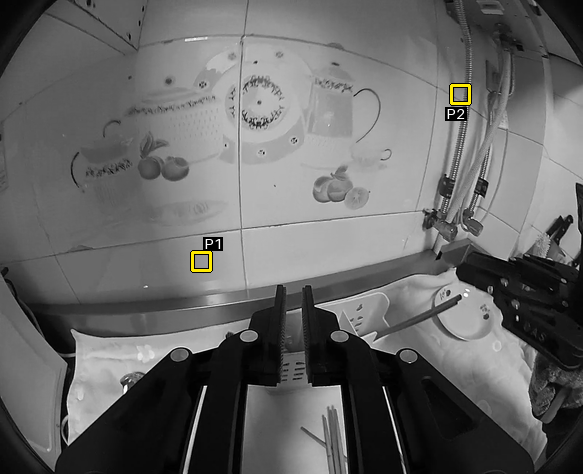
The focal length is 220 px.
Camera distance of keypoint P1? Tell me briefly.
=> 30.1 cm.
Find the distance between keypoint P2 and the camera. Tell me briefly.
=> Around 29.1 cm.
